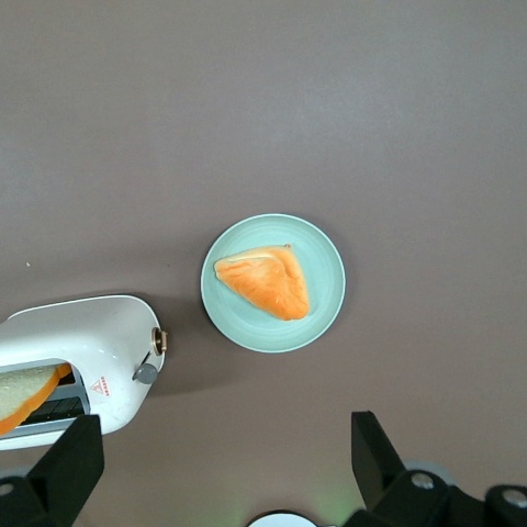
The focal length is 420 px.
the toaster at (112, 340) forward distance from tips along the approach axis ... 32 centimeters
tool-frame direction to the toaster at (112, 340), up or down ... down
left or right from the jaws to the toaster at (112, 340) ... left
